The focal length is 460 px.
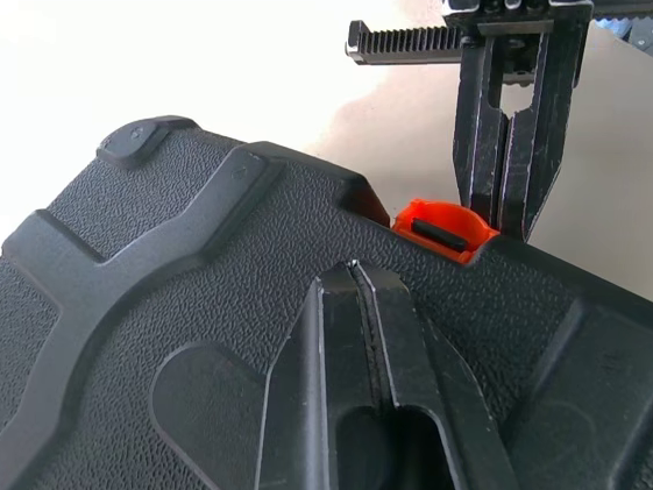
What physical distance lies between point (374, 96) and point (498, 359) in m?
0.15

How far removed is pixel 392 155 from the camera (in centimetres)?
18.9

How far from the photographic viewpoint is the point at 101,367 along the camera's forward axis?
115 millimetres

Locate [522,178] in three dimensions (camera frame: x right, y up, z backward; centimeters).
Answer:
(5.2, 1.8, -12.3)

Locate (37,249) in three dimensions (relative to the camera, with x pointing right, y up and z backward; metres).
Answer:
(-0.092, -0.001, -0.143)

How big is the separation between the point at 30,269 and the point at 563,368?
0.15m

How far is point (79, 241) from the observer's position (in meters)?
0.14

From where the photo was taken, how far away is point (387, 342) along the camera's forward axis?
66 mm

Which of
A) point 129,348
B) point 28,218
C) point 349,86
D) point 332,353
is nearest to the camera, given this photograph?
point 332,353

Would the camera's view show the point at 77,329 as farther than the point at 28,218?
No

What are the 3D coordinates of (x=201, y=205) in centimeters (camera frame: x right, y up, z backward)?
(-3.5, 1.1, -13.0)

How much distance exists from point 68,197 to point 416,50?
0.12m

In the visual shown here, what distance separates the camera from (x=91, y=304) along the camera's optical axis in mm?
124

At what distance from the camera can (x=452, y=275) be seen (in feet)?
0.34

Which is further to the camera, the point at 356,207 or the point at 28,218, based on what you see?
the point at 28,218

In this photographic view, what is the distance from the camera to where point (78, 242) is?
140 millimetres

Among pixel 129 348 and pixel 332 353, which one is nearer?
pixel 332 353

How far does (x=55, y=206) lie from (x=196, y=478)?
0.357ft

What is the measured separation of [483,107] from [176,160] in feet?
0.31

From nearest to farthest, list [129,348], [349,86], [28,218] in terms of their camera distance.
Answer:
[129,348], [28,218], [349,86]

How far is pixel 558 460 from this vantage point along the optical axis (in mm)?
80

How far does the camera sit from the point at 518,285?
98 millimetres

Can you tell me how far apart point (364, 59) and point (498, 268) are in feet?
0.30
